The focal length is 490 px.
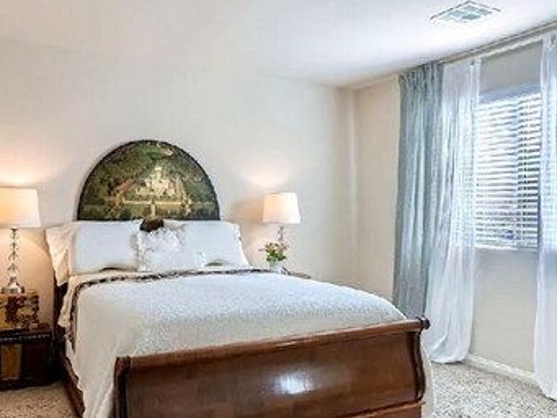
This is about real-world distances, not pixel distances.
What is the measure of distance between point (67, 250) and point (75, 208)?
430 mm

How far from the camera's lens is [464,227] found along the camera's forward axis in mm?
3967

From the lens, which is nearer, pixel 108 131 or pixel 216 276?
pixel 216 276

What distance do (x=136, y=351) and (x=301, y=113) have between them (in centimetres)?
343

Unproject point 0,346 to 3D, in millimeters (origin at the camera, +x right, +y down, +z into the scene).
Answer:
(-1807, 896, 2985)

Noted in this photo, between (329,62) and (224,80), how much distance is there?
0.91m

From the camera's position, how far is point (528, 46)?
3665 mm

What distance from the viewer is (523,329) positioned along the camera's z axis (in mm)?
3629

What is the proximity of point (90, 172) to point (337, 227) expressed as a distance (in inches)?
97.2

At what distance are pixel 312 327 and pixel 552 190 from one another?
210cm

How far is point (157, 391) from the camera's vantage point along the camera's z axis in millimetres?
1812

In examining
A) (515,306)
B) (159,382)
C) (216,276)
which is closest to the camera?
(159,382)

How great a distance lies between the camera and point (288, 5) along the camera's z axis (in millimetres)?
3037

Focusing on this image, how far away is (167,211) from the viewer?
155 inches

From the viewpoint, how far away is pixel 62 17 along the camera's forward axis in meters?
3.06

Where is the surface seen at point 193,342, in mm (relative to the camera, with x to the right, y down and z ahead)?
(-350, 541, 1939)

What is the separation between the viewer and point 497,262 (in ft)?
12.5

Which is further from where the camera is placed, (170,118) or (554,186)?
(170,118)

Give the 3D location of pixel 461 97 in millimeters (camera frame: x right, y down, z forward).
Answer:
(1408, -867, 4041)

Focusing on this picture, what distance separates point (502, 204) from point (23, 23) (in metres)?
3.58

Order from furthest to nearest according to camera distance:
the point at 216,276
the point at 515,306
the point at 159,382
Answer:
the point at 515,306 > the point at 216,276 > the point at 159,382

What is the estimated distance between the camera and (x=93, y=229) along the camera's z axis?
337cm

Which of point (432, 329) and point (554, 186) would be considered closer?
point (554, 186)
